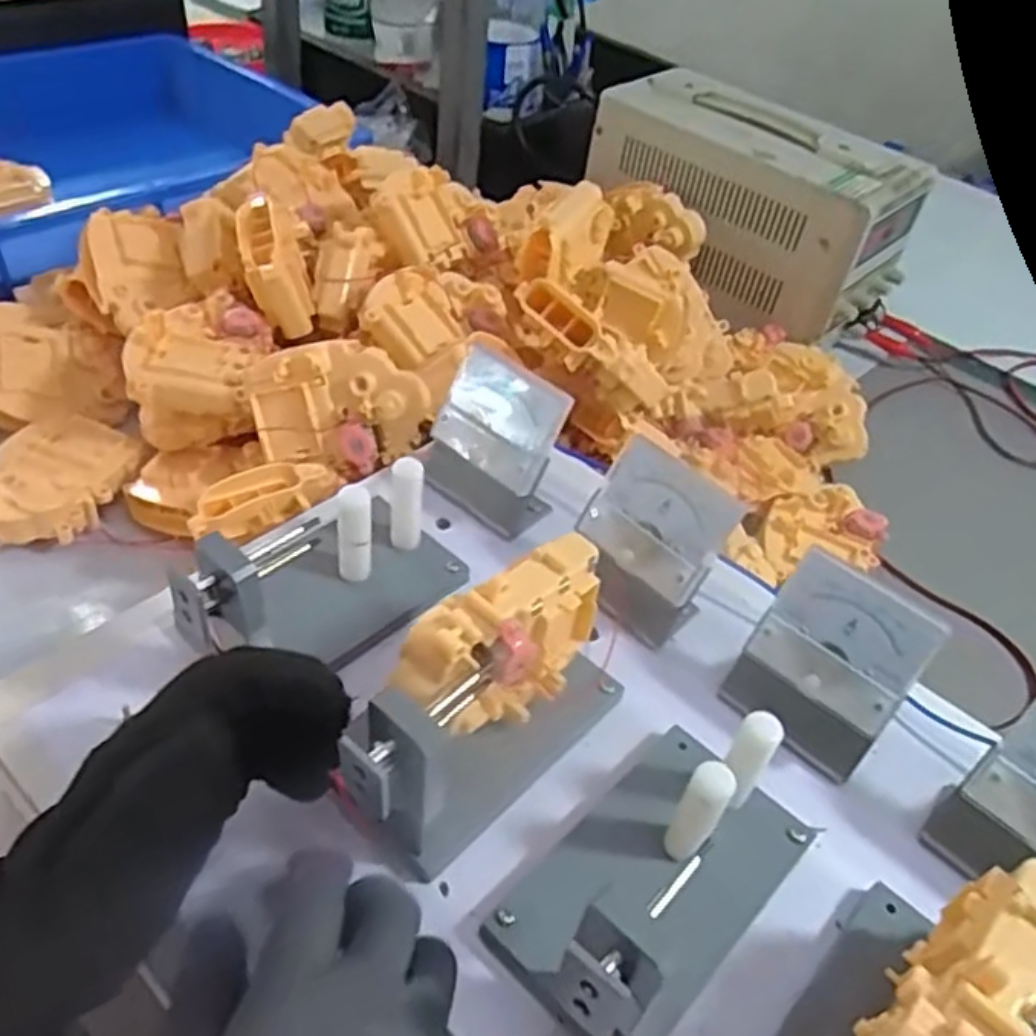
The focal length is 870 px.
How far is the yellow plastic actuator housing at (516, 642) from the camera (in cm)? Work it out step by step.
Edges: (391, 684), (596, 570)
True span: about 9.0 cm
Span in the image = sqrt((596 - 391)^2 + (684 - 570)^2) = 235 px
Depth = focal length * true span / span in the image = 870 * 9.0 / 235 = 33.3 cm
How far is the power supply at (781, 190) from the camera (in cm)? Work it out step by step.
Edges: (588, 152), (901, 274)
True span: about 29.0 cm
Span in the image = sqrt((901 - 588)^2 + (274 - 152)^2) = 336 px
Depth = focal length * true span / span in the image = 870 * 29.0 / 336 = 75.1 cm
